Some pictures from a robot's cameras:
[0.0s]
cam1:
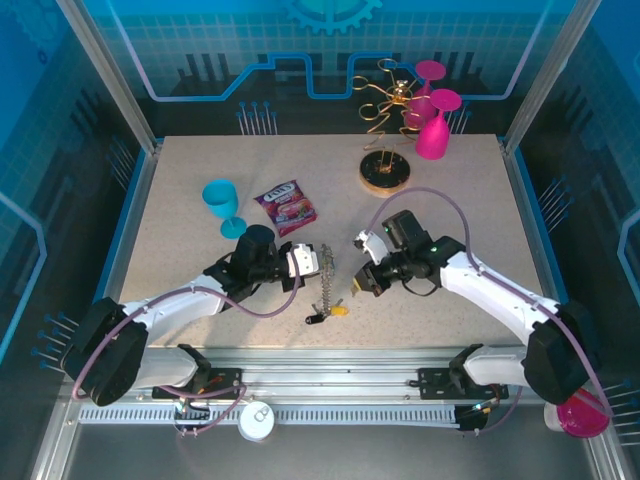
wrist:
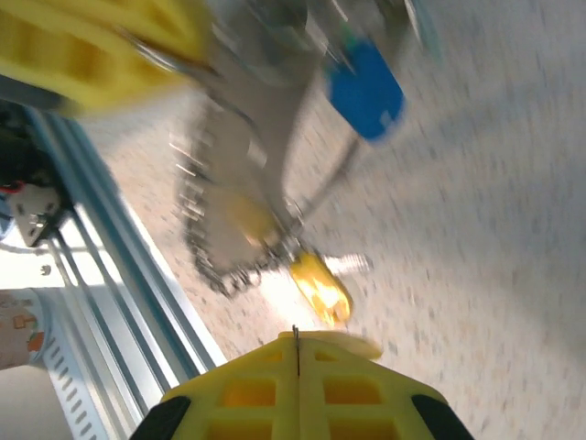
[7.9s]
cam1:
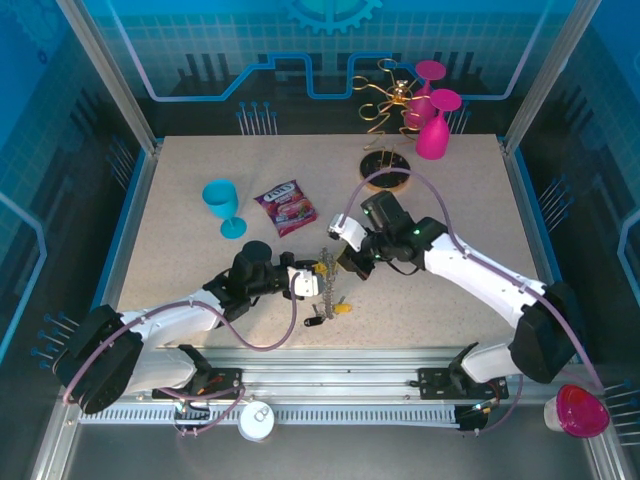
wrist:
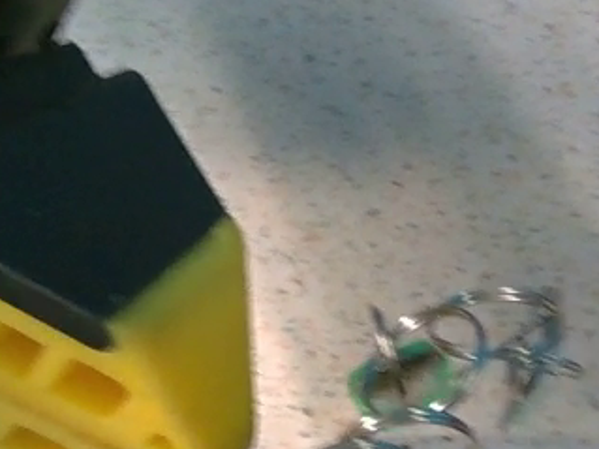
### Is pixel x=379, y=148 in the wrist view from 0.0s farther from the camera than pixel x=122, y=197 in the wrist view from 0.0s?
no

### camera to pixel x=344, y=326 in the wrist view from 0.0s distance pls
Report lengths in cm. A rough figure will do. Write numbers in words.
twenty-one centimetres

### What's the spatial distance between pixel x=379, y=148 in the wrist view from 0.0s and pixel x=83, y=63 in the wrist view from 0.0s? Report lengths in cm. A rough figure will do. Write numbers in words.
sixteen centimetres

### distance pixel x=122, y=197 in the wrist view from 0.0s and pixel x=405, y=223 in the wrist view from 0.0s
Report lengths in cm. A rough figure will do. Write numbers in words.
twenty-four centimetres

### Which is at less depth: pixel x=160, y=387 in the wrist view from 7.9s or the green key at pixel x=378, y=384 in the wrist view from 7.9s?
pixel x=160, y=387 in the wrist view from 7.9s

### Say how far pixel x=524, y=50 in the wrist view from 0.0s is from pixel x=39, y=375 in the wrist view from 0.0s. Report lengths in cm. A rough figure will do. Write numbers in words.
forty-six centimetres

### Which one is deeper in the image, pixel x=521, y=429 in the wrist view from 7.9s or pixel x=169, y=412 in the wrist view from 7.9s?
pixel x=521, y=429 in the wrist view from 7.9s

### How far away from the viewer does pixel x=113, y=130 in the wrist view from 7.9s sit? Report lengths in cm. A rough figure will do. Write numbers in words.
eleven centimetres

